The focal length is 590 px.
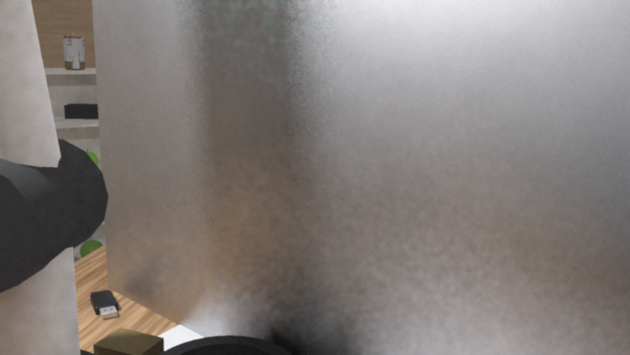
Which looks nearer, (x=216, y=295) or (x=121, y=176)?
(x=216, y=295)

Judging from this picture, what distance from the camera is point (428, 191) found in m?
0.307

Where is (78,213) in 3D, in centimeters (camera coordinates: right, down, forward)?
(-12.4, 1.9, 30.8)

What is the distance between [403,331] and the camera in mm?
331

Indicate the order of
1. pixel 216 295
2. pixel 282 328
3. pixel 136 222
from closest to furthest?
pixel 282 328
pixel 216 295
pixel 136 222

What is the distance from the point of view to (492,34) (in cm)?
27.2

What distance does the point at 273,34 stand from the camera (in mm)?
362

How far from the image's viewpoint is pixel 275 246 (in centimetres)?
39.0

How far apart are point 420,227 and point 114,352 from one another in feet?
0.737

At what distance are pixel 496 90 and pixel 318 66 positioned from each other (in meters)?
0.109

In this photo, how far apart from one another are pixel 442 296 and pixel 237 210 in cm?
16.2

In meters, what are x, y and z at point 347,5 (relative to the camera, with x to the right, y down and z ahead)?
(0.018, -0.094, 0.323)

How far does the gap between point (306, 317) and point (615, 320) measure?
0.613 feet

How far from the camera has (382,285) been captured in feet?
1.104

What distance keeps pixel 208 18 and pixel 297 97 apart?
9.5 cm

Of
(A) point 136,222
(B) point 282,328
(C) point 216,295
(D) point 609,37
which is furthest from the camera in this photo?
(A) point 136,222

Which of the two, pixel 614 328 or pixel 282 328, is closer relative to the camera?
pixel 614 328

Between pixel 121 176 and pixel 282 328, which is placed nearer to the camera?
pixel 282 328

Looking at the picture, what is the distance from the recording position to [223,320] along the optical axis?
0.439m

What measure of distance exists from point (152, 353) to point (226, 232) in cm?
9.6

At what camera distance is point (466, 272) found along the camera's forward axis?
30.0cm

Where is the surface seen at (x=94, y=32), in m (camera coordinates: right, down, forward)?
(-0.186, -0.122, 0.496)

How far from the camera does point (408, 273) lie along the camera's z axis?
12.72 inches
